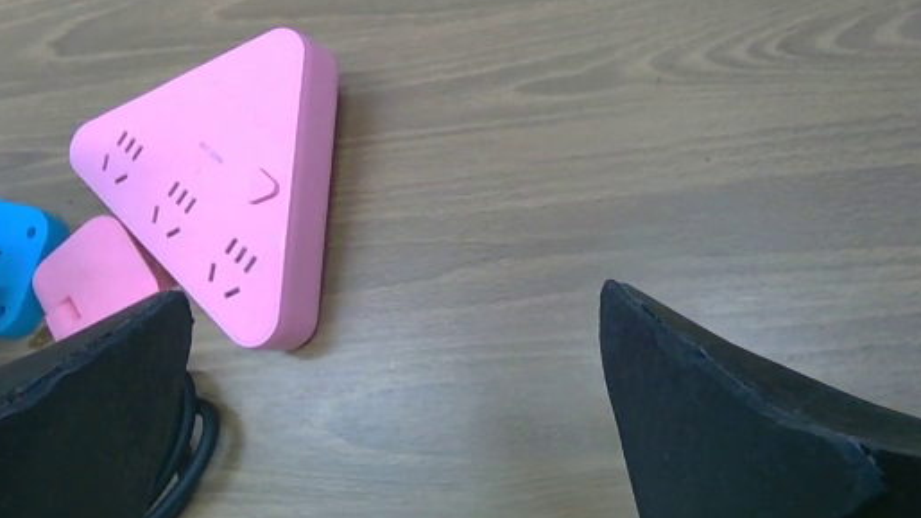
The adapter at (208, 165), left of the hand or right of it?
Left
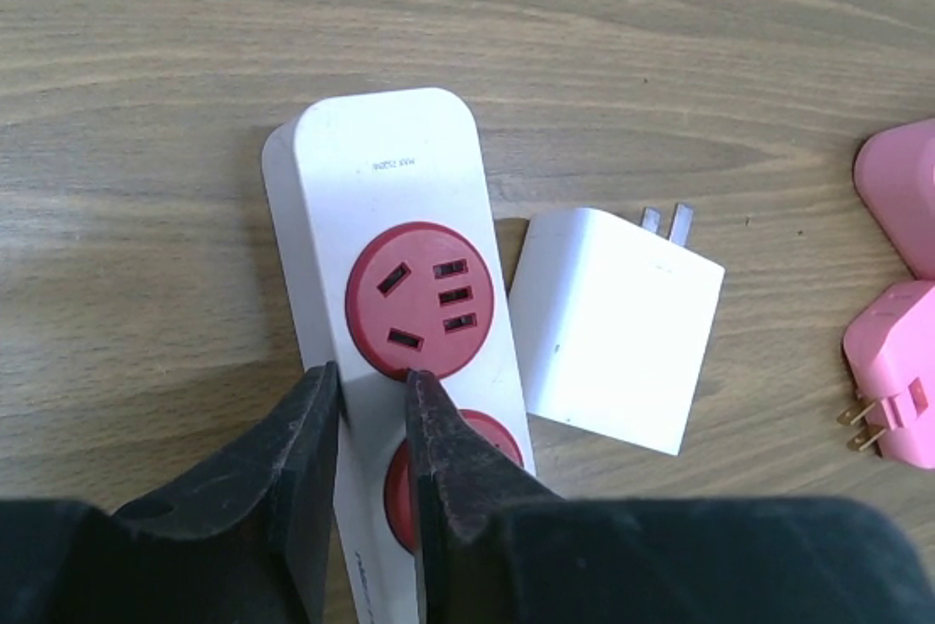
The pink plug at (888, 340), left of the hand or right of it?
Right
